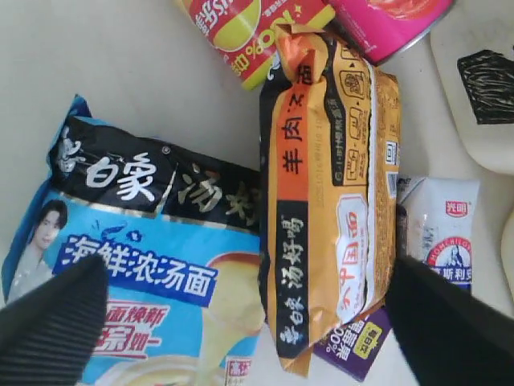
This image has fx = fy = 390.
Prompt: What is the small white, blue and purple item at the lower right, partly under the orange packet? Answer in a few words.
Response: A drink carton

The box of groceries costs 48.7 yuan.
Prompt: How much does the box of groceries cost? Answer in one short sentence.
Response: The box of groceries costs 48.7 yuan.

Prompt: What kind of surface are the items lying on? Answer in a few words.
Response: A plain, light-coloured surface

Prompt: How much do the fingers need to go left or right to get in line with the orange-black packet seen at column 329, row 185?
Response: 3.6 cm right.

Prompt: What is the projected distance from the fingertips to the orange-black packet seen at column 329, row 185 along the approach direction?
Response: 7.0 cm.

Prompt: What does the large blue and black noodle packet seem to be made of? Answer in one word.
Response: Plastic

